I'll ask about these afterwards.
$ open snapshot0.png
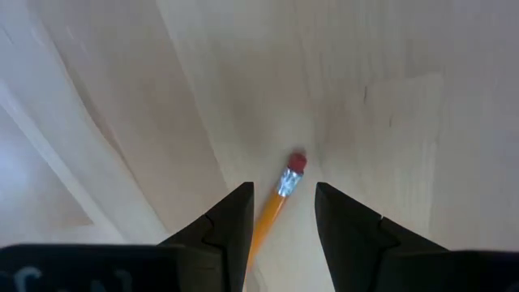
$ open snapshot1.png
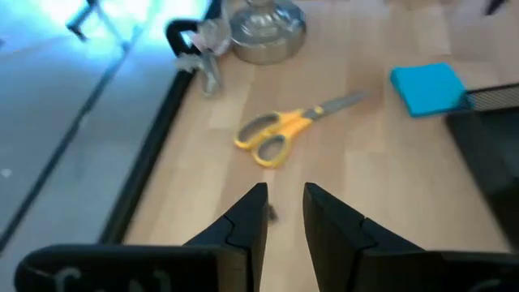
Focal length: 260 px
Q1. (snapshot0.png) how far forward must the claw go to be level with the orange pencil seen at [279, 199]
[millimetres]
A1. 14

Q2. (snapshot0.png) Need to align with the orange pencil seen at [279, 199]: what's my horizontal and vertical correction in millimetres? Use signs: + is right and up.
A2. -2, -11

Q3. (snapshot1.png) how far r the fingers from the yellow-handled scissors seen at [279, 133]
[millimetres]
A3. 230

